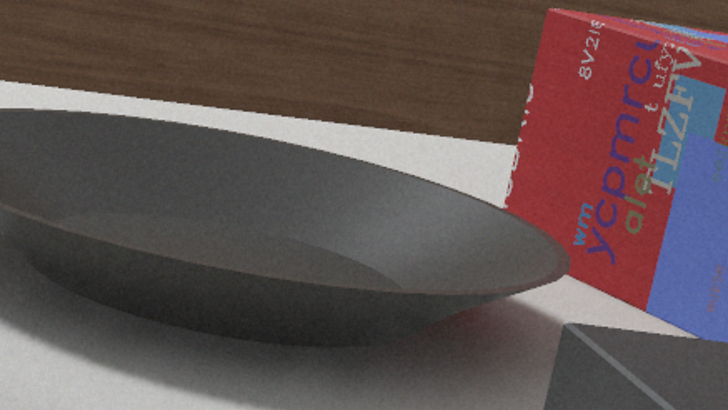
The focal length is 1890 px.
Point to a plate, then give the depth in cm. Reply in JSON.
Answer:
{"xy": [232, 224], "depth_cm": 49.7}

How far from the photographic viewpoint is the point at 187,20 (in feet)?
3.414

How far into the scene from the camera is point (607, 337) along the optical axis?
0.339m

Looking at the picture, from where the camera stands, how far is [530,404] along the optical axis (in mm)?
404

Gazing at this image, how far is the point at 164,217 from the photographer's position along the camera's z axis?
489 mm

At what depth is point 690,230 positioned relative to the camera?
500 mm

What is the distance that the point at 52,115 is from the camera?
499 mm

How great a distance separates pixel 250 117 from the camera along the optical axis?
2.288 ft
